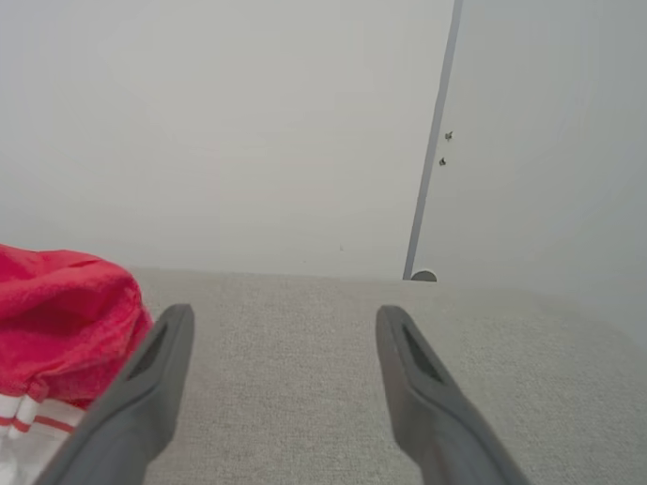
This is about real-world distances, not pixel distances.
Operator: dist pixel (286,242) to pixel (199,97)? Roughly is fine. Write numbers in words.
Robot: Two hundred twenty-nine millimetres
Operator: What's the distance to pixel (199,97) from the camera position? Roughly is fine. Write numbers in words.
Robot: Five hundred seventy millimetres
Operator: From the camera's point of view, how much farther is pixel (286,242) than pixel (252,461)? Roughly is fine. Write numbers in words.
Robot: Four hundred eight millimetres
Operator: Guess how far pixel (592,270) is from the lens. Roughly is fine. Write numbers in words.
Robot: Seven hundred eighty-six millimetres
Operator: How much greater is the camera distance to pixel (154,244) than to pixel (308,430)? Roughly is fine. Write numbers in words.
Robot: Three hundred fifty-nine millimetres
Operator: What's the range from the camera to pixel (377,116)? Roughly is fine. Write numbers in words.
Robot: Six hundred eight millimetres
